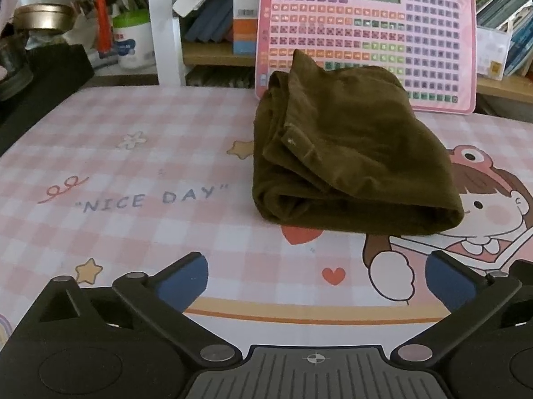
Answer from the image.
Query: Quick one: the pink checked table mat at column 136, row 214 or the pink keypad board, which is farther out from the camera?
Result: I'd go with the pink keypad board.
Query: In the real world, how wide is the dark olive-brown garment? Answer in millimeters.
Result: 170 mm or so.
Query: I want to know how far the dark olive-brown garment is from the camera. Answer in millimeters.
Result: About 271 mm from the camera.
